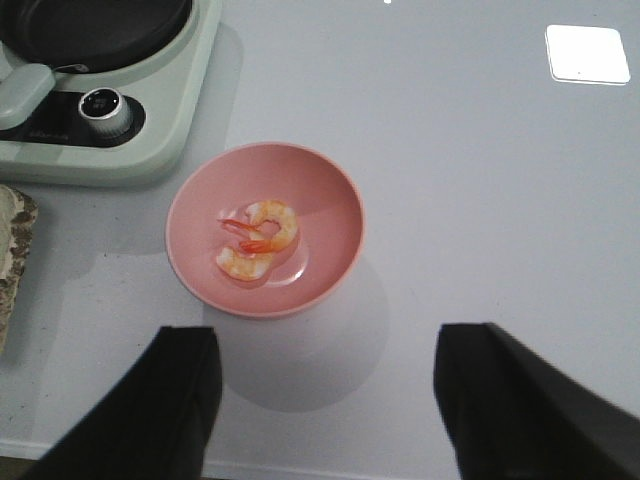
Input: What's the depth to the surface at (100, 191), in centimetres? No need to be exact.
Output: Somewhere near 41 cm.
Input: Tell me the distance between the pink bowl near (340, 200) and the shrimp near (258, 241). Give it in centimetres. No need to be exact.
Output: Roughly 7 cm in a straight line.
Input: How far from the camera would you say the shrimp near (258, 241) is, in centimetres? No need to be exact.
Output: Estimated at 36 cm.
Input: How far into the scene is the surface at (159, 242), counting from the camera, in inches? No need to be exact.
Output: The surface at (159, 242) sits about 15 in away.
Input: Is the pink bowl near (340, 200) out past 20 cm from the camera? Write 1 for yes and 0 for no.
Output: 1
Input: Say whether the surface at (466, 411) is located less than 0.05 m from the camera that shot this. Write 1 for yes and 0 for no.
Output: 0
